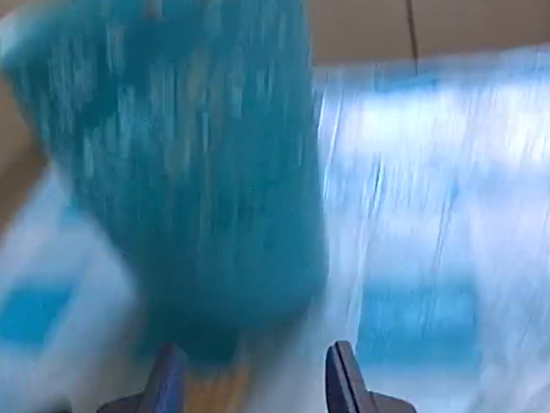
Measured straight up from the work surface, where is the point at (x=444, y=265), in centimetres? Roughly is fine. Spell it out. zero centimetres
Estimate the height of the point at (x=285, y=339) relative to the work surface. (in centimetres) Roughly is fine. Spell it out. zero centimetres
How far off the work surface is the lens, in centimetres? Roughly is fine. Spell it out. nineteen centimetres
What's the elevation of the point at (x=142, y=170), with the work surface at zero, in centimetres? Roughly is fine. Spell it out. ten centimetres
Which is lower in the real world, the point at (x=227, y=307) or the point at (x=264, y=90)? the point at (x=227, y=307)
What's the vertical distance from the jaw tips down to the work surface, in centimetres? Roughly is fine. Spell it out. eight centimetres
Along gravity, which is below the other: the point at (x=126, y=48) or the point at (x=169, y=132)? the point at (x=169, y=132)
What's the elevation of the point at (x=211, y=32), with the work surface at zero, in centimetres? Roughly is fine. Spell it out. fourteen centimetres
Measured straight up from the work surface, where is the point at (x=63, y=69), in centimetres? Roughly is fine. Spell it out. fifteen centimetres
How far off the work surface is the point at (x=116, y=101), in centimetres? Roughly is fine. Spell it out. thirteen centimetres
